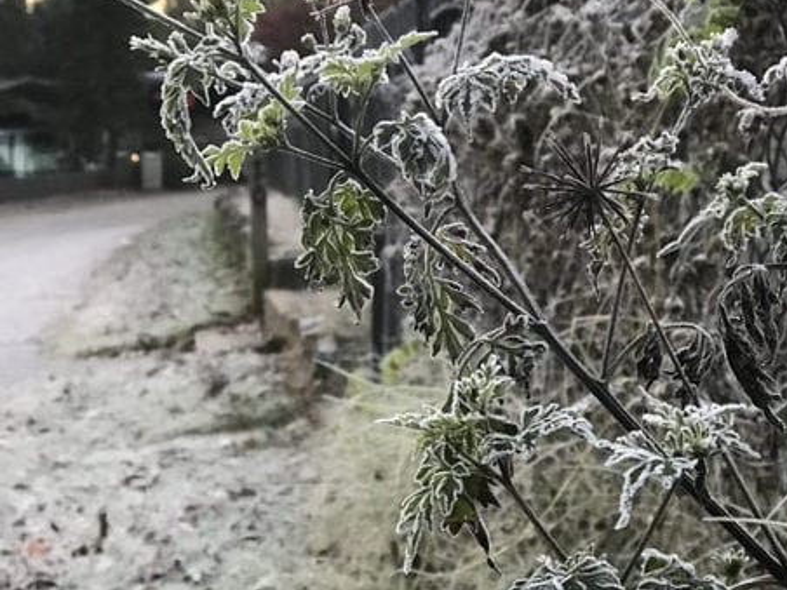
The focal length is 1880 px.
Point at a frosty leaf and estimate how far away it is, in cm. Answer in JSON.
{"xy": [458, 460], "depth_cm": 87.3}
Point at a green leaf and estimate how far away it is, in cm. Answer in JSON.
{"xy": [342, 241], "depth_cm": 87.6}
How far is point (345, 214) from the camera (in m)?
0.88
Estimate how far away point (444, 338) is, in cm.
87.8
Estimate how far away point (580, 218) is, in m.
0.92
